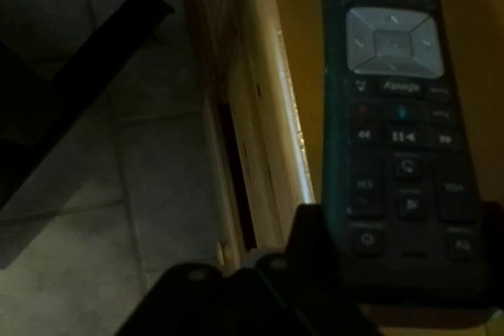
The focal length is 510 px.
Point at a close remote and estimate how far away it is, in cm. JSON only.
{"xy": [399, 177], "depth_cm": 15.5}
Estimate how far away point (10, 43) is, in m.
0.955
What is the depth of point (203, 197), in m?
1.078
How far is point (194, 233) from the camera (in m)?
1.081
